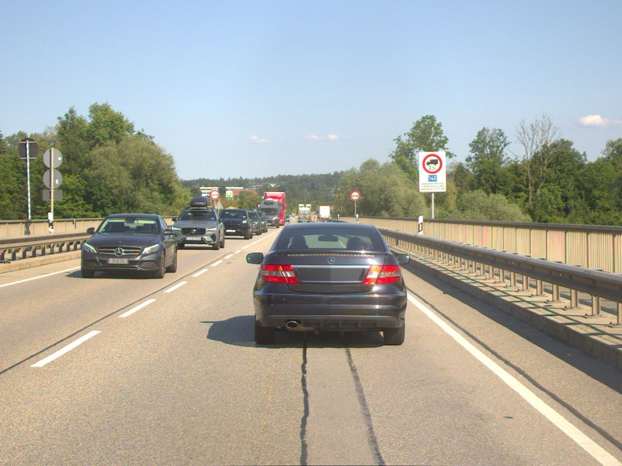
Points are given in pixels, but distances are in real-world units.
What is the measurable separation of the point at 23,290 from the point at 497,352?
1190 cm

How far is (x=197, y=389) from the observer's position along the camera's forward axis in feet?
36.8

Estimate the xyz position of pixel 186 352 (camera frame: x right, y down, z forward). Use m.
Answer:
(-1.32, 1.25, 14.11)

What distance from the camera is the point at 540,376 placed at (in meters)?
12.3

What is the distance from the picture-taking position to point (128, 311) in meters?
19.4

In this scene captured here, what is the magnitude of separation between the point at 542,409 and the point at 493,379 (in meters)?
1.79

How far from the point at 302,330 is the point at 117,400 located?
3.38 metres

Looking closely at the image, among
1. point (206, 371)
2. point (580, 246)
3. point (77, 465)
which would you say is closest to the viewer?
point (77, 465)

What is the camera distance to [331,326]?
13690 mm

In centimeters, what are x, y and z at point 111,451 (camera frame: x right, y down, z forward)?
(-126, 137, 843)

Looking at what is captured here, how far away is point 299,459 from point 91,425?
1819mm

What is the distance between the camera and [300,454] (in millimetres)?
8250

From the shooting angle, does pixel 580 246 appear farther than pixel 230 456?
Yes

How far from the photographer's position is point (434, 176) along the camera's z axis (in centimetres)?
5060

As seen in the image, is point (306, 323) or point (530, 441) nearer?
point (530, 441)

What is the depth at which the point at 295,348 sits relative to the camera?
1463 centimetres

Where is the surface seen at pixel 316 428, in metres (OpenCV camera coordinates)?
(0.04, 1.34, 9.19)

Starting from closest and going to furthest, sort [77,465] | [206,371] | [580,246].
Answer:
1. [77,465]
2. [206,371]
3. [580,246]

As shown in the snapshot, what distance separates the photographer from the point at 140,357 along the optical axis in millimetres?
13622

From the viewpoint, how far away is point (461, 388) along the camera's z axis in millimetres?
11356

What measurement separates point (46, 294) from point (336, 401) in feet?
42.7

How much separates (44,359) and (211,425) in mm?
4342

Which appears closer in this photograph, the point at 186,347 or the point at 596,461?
the point at 596,461
